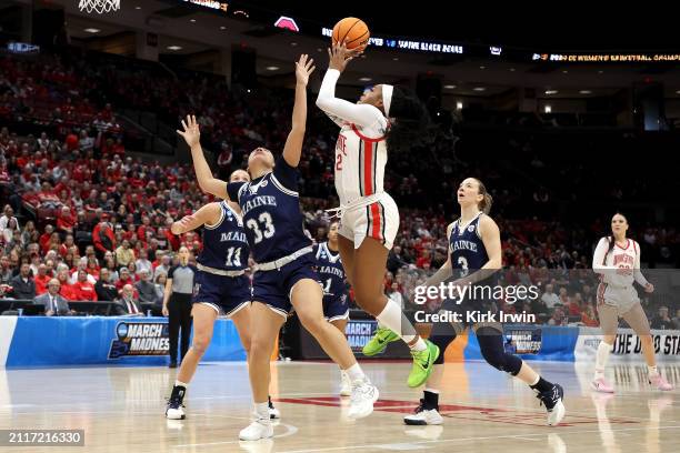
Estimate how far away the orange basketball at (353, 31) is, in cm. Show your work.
Opposite edges: (332, 33), (370, 33)
Physical size ≈ 29.7 cm
Apparent size = 370 - 332 = 38 px
Focal length ≈ 930 px
Distance = focal length × physical size / apparent size = 930 × 29.7 / 38 = 726.9 cm
